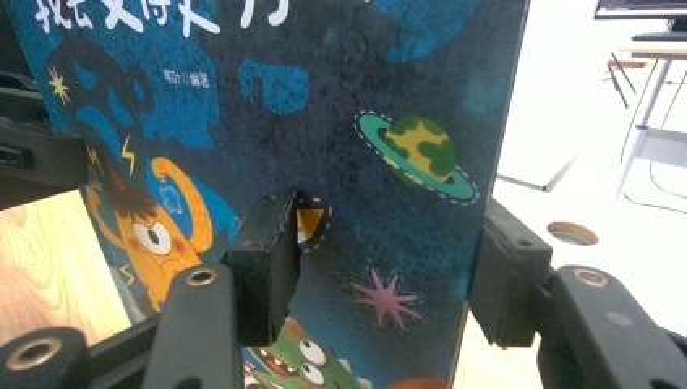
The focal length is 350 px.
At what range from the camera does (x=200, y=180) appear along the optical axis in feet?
0.388

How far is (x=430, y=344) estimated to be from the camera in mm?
88

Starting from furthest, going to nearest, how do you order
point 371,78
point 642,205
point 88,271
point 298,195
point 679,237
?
point 642,205, point 679,237, point 88,271, point 298,195, point 371,78

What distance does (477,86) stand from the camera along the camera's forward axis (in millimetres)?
64

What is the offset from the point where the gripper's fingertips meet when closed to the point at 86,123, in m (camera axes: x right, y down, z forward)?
(-0.126, -0.039, 0.047)

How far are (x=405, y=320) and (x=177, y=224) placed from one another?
10.8 centimetres

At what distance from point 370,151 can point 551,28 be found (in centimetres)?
197.9

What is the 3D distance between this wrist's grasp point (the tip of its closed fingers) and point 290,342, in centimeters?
5.7

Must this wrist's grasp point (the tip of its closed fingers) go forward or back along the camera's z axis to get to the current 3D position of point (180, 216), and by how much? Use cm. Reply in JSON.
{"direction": "forward", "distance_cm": 3.1}

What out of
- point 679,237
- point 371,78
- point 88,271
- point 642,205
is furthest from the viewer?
point 642,205

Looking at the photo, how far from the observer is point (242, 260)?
69mm

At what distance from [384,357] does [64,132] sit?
0.181 metres

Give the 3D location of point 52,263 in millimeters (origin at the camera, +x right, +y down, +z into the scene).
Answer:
(-294, 70, 354)

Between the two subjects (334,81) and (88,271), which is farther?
(88,271)

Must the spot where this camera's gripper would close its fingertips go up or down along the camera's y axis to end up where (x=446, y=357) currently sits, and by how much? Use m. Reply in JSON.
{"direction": "down", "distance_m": 0.034}

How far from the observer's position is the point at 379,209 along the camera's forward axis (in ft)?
0.269

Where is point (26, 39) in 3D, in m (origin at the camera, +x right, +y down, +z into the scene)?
(-0.143, -0.070, 0.159)

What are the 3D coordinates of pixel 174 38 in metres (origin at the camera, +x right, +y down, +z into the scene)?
(-0.046, -0.043, 0.096)

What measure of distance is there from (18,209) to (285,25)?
1.836 feet

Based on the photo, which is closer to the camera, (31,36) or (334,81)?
(334,81)

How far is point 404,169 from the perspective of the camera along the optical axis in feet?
0.249

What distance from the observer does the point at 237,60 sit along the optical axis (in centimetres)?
8.8

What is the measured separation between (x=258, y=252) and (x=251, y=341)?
2.0 cm

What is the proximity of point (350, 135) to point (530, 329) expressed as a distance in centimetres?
5.6

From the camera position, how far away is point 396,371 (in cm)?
9.7

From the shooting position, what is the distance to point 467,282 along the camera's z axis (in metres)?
0.079

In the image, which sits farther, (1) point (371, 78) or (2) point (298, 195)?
(2) point (298, 195)
